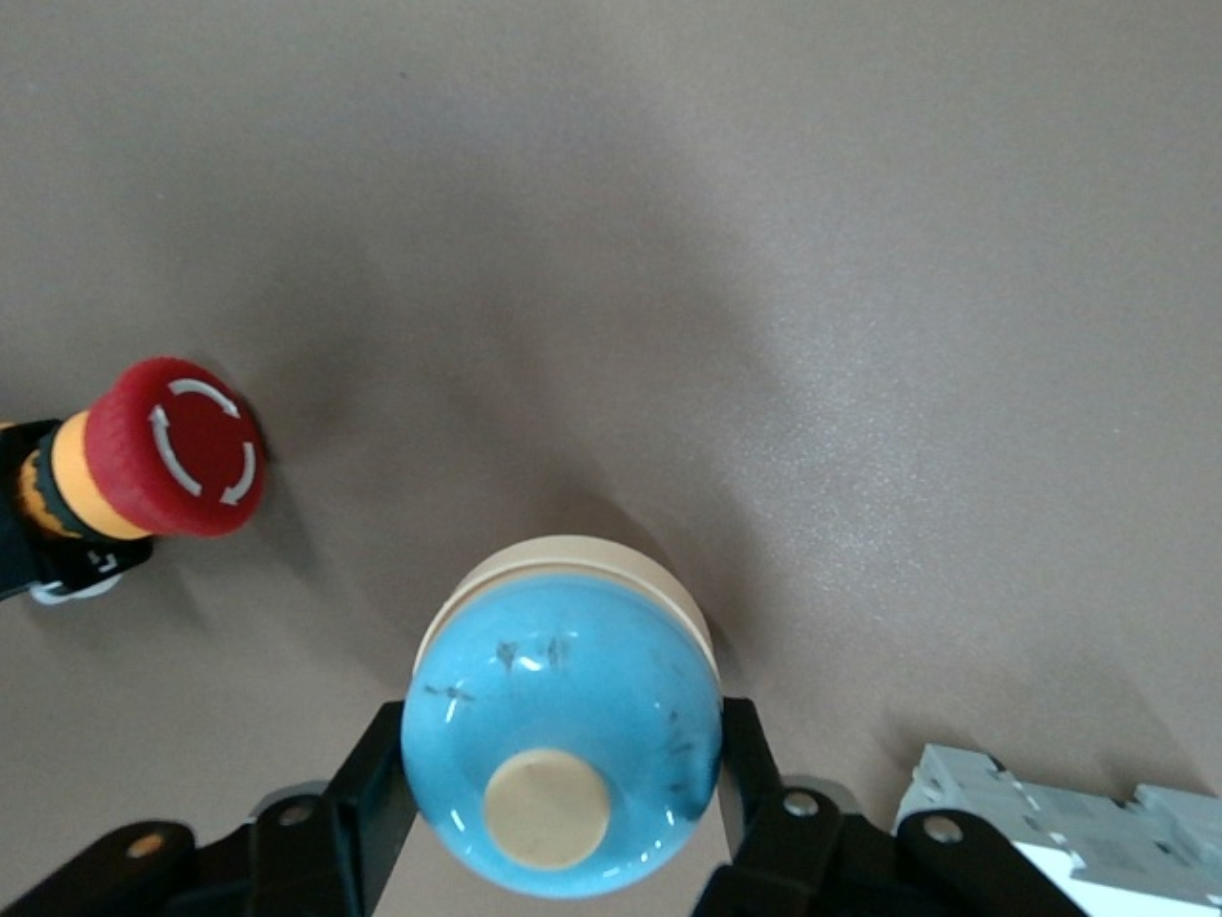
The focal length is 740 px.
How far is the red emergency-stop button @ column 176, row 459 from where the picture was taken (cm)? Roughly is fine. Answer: That's 14 cm.
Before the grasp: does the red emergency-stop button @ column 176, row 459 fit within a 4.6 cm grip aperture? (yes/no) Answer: Yes
